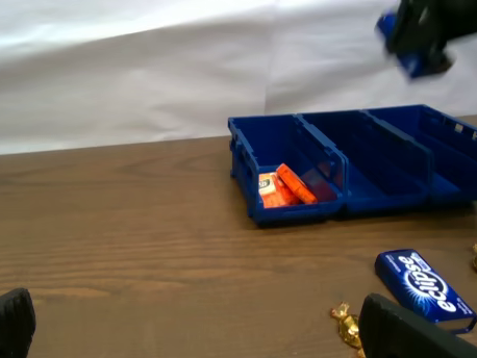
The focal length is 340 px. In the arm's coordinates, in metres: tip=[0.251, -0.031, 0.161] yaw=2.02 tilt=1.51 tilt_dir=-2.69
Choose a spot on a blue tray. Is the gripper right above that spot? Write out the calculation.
Blue tray: pixel (382, 159)
Spot straight below the gripper: below the picture
Offset right in the picture ≈ 0.227 m
Offset up in the picture ≈ 0.350 m
Picture right, in the arm's axes = (cos(yaw), sin(yaw)) = (cos(2.02), sin(2.02)) = (-0.434, 0.901)
Picture up, in the arm's axes = (-sin(yaw), cos(yaw)) = (-0.901, -0.434)
Move = offset right * picture right + offset up * picture up = 0.227 * (-0.434, 0.901) + 0.350 * (-0.901, -0.434) = (-0.414, 0.053) m
New position = tip + move = (0.251, -0.031) + (-0.414, 0.053) = (-0.163, 0.022) m
Distance to move = sqrt((-0.414)^2 + 0.053^2) = 0.417 m
Lined up (within 0.02 m)? 0.417 >= 0.02, so no
